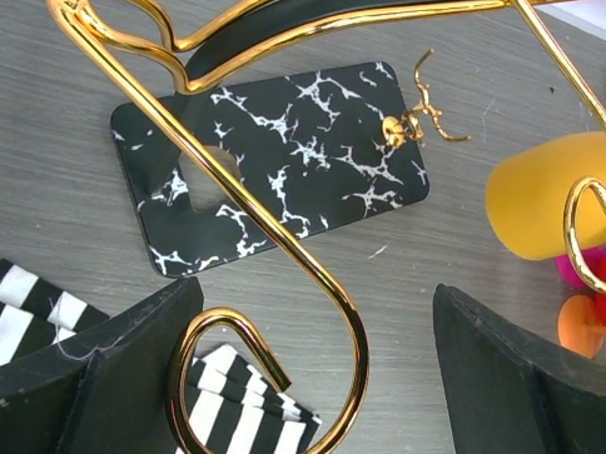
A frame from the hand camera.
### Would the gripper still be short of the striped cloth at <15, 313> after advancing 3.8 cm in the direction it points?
yep

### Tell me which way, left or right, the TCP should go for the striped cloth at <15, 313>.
left

